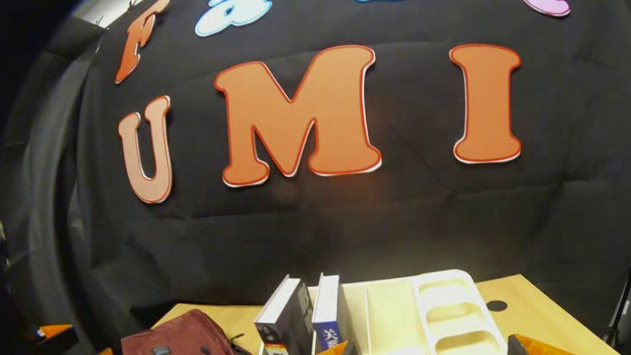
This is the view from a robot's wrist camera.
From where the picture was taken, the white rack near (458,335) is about 11.7 in away.
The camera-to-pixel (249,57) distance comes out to 26.2 in.
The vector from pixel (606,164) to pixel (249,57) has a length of 41.0 in.
